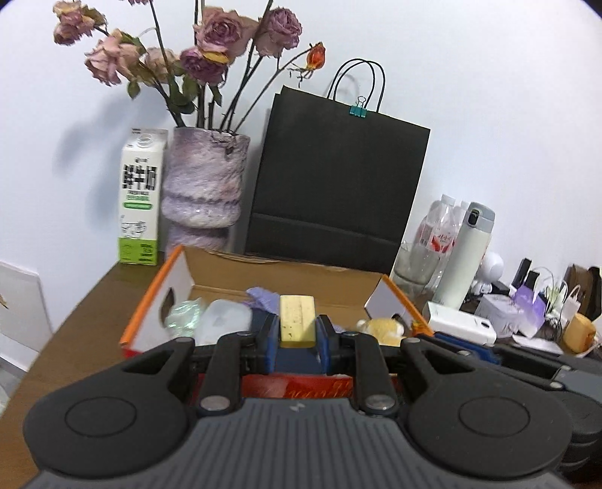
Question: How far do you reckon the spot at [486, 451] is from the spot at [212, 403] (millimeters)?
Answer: 63 mm.

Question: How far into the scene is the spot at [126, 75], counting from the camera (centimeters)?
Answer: 25.3 cm.

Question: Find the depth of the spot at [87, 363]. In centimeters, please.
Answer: 22.5 cm.

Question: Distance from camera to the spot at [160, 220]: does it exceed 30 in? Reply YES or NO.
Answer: NO.

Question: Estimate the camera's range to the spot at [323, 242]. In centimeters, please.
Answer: 45.8 cm.

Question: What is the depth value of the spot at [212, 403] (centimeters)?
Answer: 5.9 cm.

